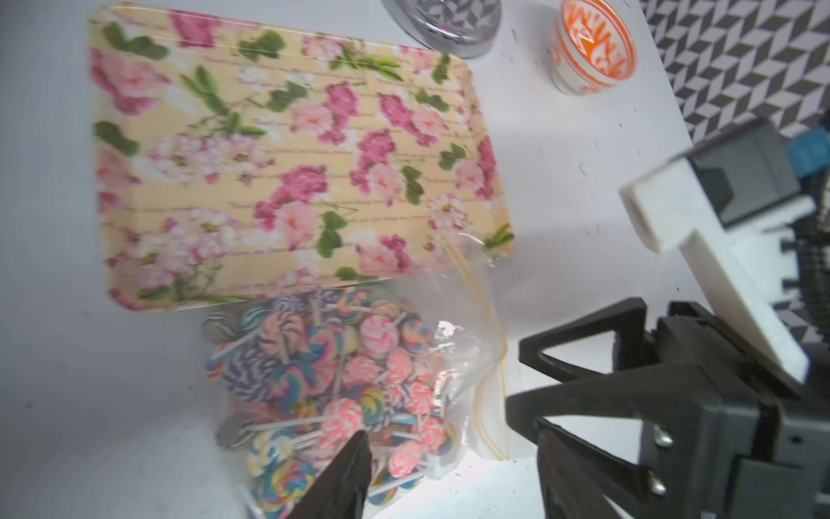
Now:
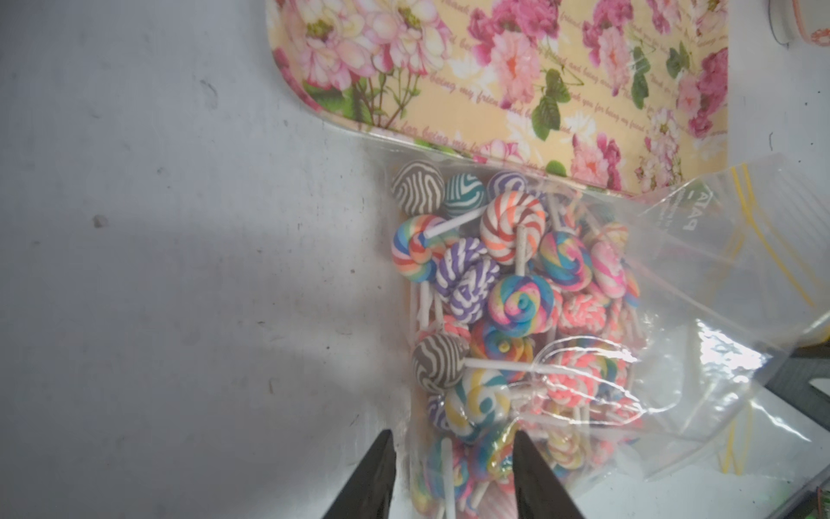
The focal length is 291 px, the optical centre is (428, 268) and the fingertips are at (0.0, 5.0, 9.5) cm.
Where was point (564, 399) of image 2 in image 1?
[336, 435]
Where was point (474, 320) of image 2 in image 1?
[268, 397]
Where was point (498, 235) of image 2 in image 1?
[268, 343]
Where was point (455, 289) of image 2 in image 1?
[235, 385]
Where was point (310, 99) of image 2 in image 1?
[138, 303]
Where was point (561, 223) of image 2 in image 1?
[322, 318]
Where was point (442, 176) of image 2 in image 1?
[232, 316]
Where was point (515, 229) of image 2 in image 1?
[278, 335]
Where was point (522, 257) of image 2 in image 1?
[283, 352]
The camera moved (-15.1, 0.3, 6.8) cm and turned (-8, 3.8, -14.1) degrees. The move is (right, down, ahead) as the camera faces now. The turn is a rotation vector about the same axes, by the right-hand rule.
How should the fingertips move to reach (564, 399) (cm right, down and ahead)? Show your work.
Same point in image 1: (336, 435)
Lens distortion: small
Corrected for the turn = (336, 435) rotated by (8, -3.8, 14.1) degrees = (289, 361)
Parallax in x = 289 - 564 = -275 px
Pixels from centre = 289 - 428 = -139 px
Depth = (focal length · move right - pixels from centre · move ahead) / parallax = (291 · (-15.1) - (-139) · 6.8) / (-275) = (-4394.1 - (-945.2)) / (-275) = -3448.9 / (-275) = 12.5 cm
Right of the camera ≈ 5.8 cm
Down from the camera ≈ 5.2 cm
From the fingertips = (right, down, depth) - fingertips = (5.8, 5.2, 12.5) - (0.0, 5.0, 9.5) = (5.8, 0.2, 3.0) cm
Between the fingers? no
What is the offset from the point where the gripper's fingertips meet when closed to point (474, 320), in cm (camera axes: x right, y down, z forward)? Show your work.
Same point in image 1: (268, 397)
Lens distortion: small
Corrected for the turn = (268, 397) rotated by (8, -3.8, 14.1) degrees = (227, 311)
Parallax in x = 227 - 474 = -247 px
Pixels from centre = 227 - 428 = -201 px
Depth = (focal length · move right - pixels from centre · move ahead) / parallax = (291 · (-15.1) - (-201) · 6.8) / (-247) = (-4394.1 - (-1366.8)) / (-247) = -3027.3 / (-247) = 12.3 cm
Right of the camera ≈ 1.9 cm
Down from the camera ≈ 2.0 cm
From the fingertips = (right, down, depth) - fingertips = (1.9, 2.0, 12.3) - (0.0, 5.0, 9.5) = (1.9, -3.0, 2.8) cm
Between the fingers? no
